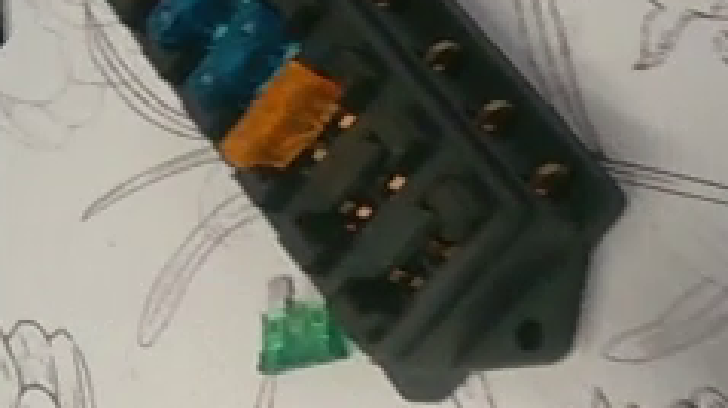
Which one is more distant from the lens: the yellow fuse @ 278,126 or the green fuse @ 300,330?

Probably the green fuse.

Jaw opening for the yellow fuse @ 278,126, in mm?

Around 12 millimetres across.

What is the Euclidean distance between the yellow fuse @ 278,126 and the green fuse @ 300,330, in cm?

It comes to 5.2 centimetres.

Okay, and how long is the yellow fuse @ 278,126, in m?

I'd guess 0.019 metres.

